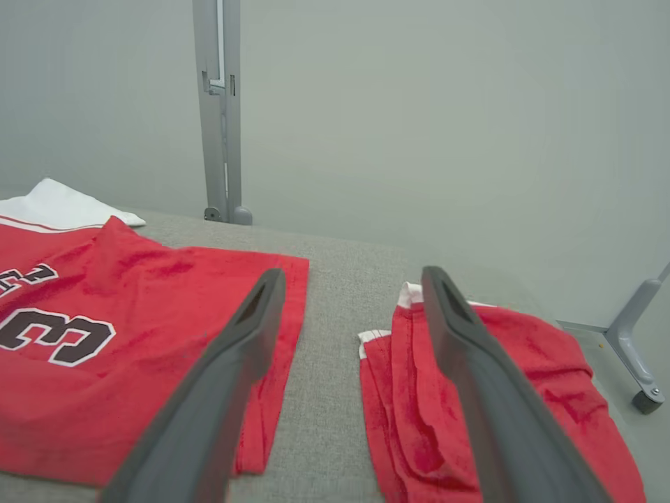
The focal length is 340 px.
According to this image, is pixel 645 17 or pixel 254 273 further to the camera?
pixel 645 17

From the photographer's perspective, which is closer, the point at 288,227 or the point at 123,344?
the point at 123,344

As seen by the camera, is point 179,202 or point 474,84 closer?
point 474,84

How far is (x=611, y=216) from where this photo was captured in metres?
0.680

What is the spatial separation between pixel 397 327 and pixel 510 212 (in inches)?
21.60

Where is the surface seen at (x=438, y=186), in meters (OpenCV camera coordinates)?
(0.210, -0.130, 0.692)

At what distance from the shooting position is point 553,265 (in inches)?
29.65

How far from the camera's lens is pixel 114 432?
18.0 centimetres

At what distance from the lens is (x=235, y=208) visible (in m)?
0.764

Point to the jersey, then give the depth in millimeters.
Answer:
(69,362), 231 millimeters

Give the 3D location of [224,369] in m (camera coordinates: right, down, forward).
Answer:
(-0.024, 0.025, 0.074)

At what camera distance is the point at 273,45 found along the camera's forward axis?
0.594 meters

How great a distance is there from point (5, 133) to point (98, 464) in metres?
0.863

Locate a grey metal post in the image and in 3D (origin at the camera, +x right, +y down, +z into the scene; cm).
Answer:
[221, 105], at (-21.5, -27.8, 65.1)

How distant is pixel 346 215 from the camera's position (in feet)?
2.452

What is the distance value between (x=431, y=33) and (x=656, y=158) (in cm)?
48.1

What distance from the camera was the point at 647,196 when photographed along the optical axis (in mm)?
650

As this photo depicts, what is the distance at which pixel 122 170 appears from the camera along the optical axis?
0.728 metres

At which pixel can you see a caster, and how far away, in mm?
(643, 397), 735 mm

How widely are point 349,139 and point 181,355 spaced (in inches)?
21.54
